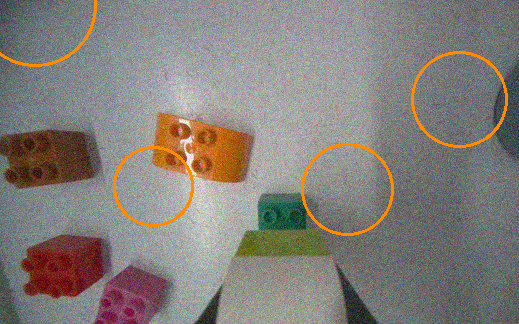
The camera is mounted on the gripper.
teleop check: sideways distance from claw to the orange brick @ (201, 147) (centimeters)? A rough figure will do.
5 centimetres to the left
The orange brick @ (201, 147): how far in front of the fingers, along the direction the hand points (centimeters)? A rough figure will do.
5 centimetres
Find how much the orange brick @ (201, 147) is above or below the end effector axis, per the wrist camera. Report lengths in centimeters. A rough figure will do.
5 centimetres up
